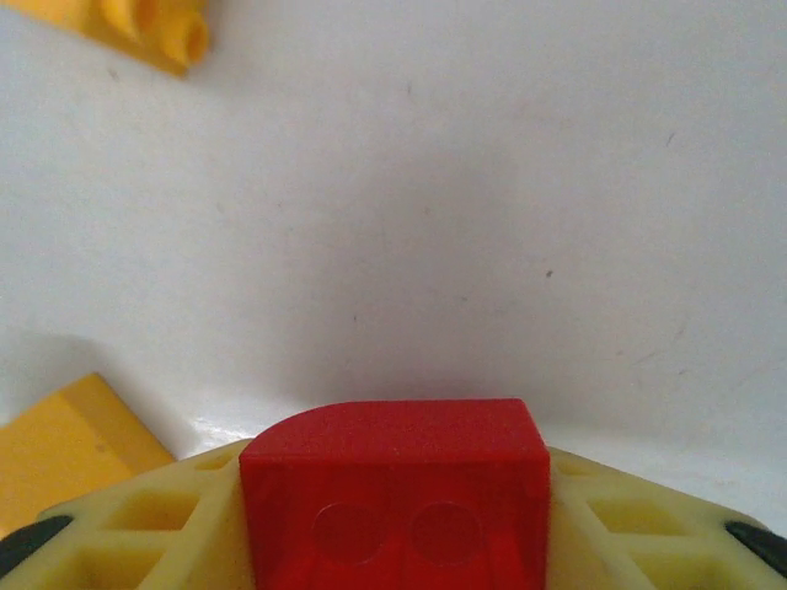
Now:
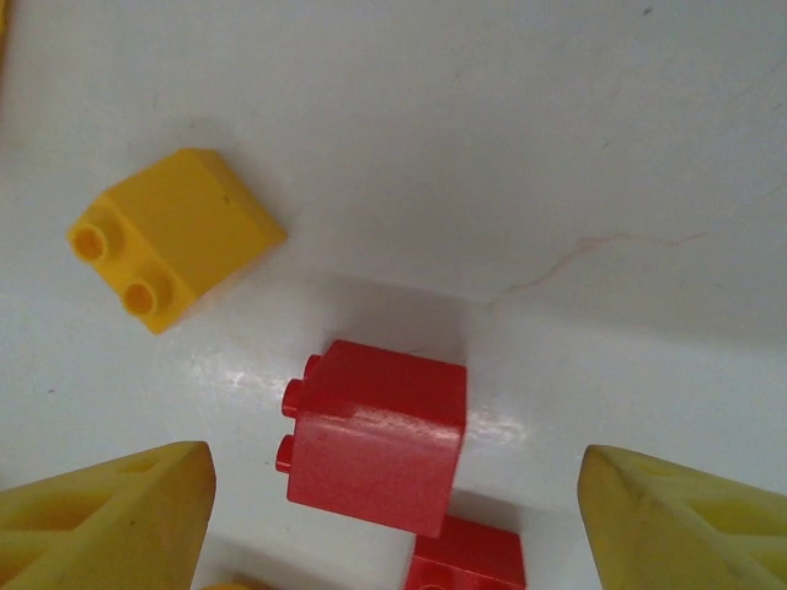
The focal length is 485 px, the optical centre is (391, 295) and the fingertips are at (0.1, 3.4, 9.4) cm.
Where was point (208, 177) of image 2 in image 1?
[80, 423]
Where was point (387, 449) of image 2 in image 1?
out of view
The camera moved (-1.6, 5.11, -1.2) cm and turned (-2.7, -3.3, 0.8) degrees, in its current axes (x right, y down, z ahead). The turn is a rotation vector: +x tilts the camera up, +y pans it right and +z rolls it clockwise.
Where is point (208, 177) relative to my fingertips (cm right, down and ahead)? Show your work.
In image 1: (80, 423)
Lens distortion: small
Without the rotation = (80, 423) rotated by (2.7, 3.3, -0.8) degrees = (123, 399)
Disparity in y = 399 − 177 = 222 px
Pixels from centre = 399 − 295 = 104 px
Depth = (focal length × move down − pixels from centre × move ahead) ÷ disparity = (485 × 5.11 − 104 × (-1.2)) ÷ 222 = (2478.35 − (-124.8)) ÷ 222 = 2603.15 ÷ 222 = 11.7 cm
Right of the camera = (x − centre x) × depth ÷ focal length = (208 − 391) × 11.7 ÷ 485 = -4.4 cm
Down from the camera = (y − centre y) × depth ÷ focal length = (177 − 295) × 11.7 ÷ 485 = -2.8 cm
Offset = (right, down, depth) − fingertips = (-4.4, -2.8, 11.7) − (0.1, 3.4, 9.4) = (-4.5, -6.2, 2.3) cm
Would closing now pinch that exact spot? no
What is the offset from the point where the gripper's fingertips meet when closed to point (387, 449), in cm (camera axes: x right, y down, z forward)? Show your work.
In image 1: out of view, so can't triangulate
Depth by eye ≈ 10.8 cm
Right of the camera = (x − centre x) × depth ÷ focal length = (387 − 391) × 10.8 ÷ 485 = -0.1 cm
Down from the camera = (y − centre y) × depth ÷ focal length = (449 − 295) × 10.8 ÷ 485 = 3.4 cm
Offset = (right, down, depth) − fingertips = (-0.1, 3.4, 10.8) − (0.1, 3.4, 9.4) = (-0.2, 0.0, 1.4) cm
Would closing now pinch that exact spot? maybe
